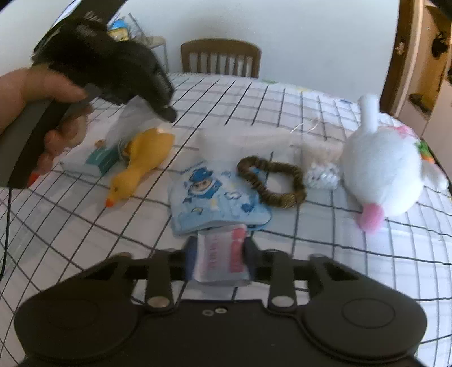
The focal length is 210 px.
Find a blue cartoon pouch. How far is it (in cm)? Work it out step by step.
Pixel: (209, 196)
Endpoints: (169, 199), (257, 193)
Span in pixels = sqrt((257 - 169)**2 + (199 - 193)**2) = 88 px
Real span ~ 8.8 cm
Distance = focal length * real span / span in pixels = 210 * 8.8 / 88 = 21.0 cm
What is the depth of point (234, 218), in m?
0.184
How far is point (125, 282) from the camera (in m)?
0.067
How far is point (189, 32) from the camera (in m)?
0.913
